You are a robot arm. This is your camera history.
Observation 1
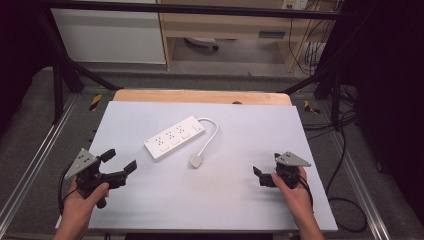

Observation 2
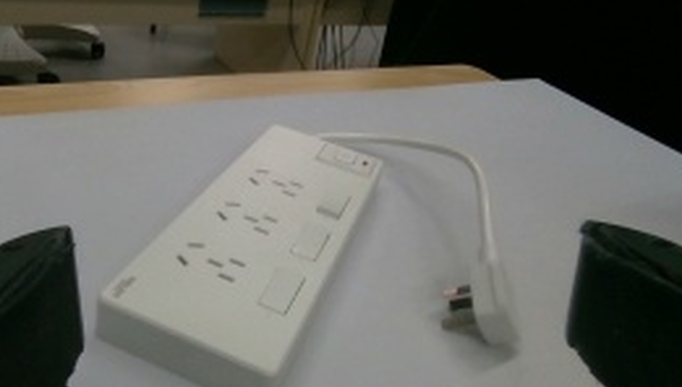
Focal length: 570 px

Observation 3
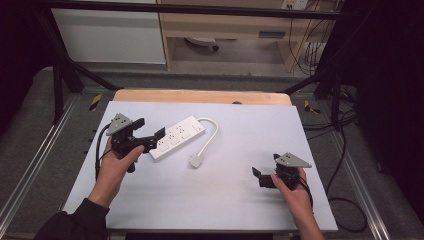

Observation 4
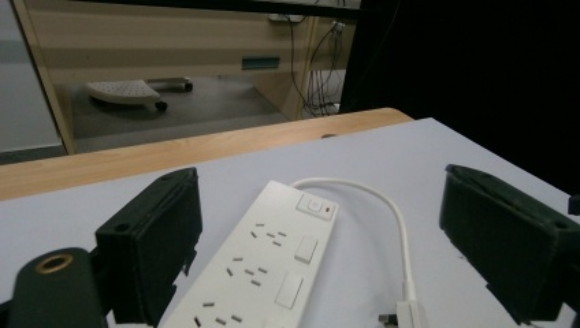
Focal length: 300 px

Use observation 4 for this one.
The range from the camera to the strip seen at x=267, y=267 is 24.8 centimeters.
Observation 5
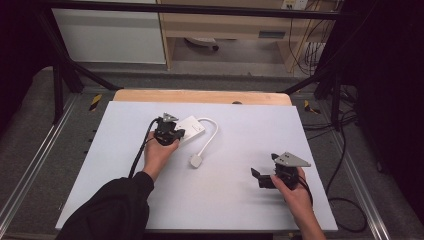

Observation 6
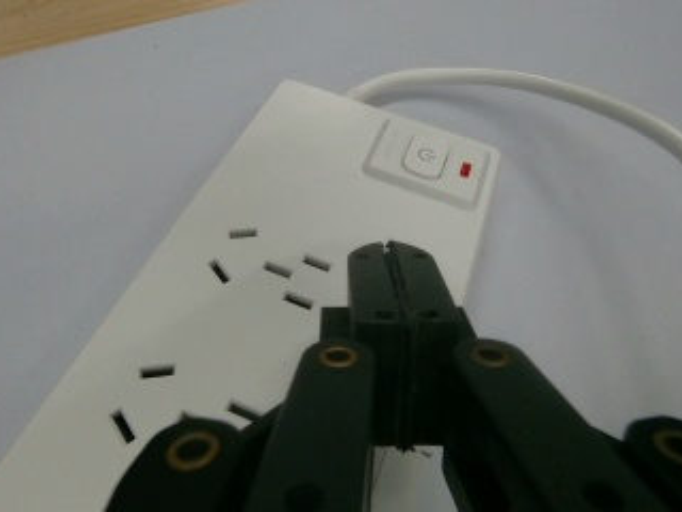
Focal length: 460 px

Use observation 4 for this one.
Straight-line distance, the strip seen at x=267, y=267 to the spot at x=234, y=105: 178.1 centimeters.
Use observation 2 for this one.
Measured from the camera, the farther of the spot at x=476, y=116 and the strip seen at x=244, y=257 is the spot at x=476, y=116.
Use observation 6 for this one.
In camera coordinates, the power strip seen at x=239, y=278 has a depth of 12.5 centimeters.
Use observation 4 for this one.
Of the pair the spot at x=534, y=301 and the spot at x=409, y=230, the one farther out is the spot at x=409, y=230.
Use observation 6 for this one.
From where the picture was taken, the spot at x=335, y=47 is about 22.2 centimeters away.
